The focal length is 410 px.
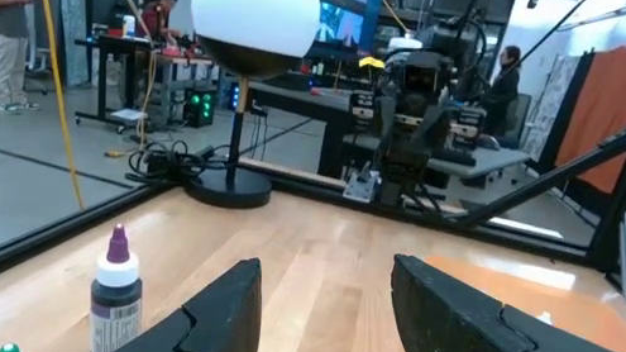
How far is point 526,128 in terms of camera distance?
4217 mm

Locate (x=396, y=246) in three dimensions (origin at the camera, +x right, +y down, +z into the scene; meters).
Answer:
(0.128, 0.109, 0.640)

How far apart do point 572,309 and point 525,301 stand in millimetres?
44

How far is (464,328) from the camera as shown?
0.070m

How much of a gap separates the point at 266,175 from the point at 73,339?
532mm

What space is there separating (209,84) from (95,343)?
488.2cm

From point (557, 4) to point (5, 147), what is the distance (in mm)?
5605

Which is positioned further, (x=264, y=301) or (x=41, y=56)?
(x=41, y=56)

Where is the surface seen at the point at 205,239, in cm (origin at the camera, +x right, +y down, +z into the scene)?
(-14.5, 8.6, 53.9)

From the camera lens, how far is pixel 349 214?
74.3cm

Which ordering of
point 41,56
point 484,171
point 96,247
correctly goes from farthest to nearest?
point 41,56 → point 484,171 → point 96,247

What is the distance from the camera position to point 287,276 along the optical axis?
0.488 m

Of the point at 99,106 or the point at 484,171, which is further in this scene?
the point at 99,106

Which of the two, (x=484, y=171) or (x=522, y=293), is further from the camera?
(x=484, y=171)

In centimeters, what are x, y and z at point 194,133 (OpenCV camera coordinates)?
(-138.8, -49.1, 471.3)

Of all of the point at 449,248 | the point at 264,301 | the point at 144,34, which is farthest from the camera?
the point at 144,34

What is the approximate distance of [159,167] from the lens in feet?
2.274

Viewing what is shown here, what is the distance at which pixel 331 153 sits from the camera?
1.213 m

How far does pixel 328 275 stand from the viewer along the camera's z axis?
510 mm

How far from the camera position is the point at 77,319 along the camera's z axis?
1.122 feet

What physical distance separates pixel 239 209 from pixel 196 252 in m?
0.170

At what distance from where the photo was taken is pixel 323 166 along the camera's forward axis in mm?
1236

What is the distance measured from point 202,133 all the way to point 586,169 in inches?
175.85
